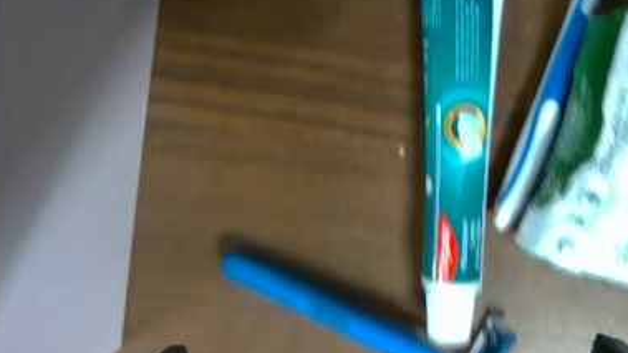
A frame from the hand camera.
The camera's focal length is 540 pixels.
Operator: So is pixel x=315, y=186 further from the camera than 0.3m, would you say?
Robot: No
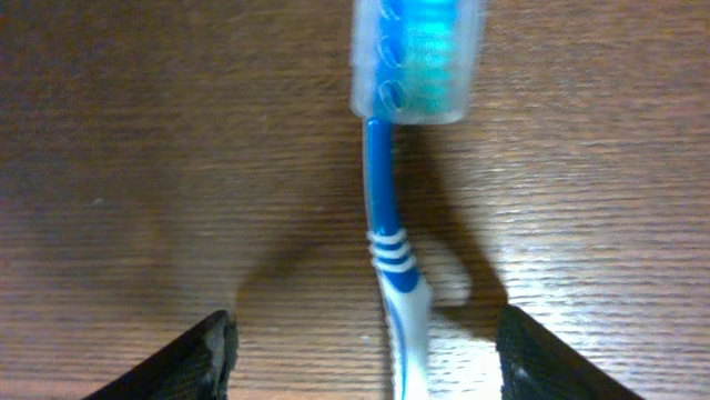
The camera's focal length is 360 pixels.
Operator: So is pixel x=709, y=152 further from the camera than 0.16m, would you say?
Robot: No
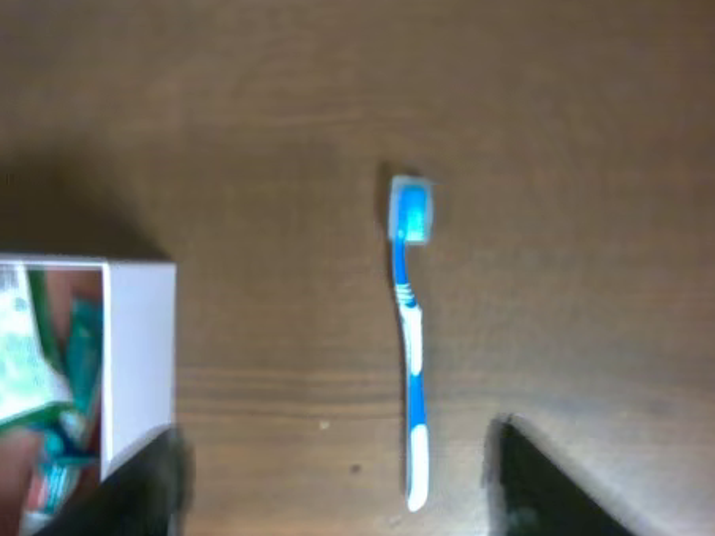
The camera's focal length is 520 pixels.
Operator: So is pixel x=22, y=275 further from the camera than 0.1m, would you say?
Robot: Yes
